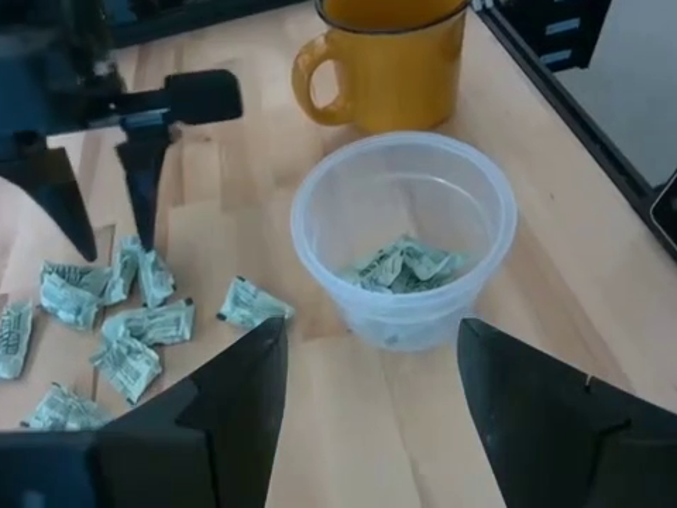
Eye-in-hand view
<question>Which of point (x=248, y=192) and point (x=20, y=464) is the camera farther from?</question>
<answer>point (x=248, y=192)</answer>
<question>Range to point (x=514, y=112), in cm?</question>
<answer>36.8 centimeters</answer>
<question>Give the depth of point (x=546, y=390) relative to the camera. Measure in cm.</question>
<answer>7.1 centimeters</answer>
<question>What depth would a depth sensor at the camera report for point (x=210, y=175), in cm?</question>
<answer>37.6 centimeters</answer>
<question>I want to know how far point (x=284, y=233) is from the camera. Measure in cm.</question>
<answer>32.9 centimeters</answer>
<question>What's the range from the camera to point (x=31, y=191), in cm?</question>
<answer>25.5 centimeters</answer>
